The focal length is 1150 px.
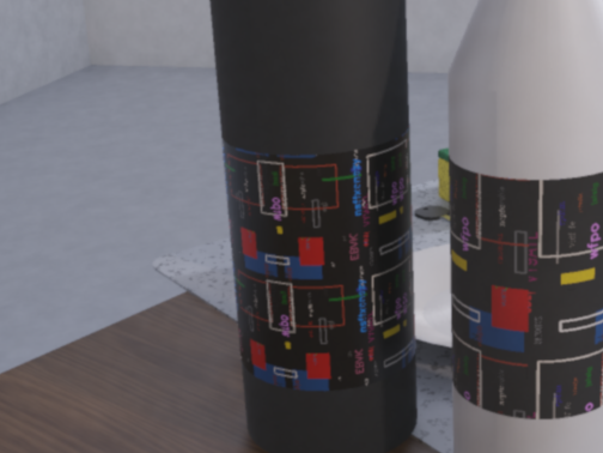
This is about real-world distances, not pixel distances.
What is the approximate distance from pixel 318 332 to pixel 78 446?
0.149 meters

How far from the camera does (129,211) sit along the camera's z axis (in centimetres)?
288.1

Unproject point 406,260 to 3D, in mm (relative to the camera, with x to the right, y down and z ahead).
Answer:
(49, 16, 541)

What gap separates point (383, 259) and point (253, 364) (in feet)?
0.279

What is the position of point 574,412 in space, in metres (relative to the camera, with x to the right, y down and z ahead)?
(0.119, 0.081, 0.503)

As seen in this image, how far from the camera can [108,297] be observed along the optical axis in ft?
7.793

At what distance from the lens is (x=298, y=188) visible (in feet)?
1.655

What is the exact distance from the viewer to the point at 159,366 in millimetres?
666

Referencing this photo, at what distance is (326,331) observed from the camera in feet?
1.731

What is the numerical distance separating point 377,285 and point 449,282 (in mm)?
215

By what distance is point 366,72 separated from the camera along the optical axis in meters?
0.493

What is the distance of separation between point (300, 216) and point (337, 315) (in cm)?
5.1

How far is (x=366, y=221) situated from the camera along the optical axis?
20.25 inches

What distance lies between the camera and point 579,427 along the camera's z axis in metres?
0.506

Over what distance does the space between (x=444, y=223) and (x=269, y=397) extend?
33.4 cm

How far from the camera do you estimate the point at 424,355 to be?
2.145 ft

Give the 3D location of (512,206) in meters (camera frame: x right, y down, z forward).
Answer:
(0.087, -0.008, 0.472)
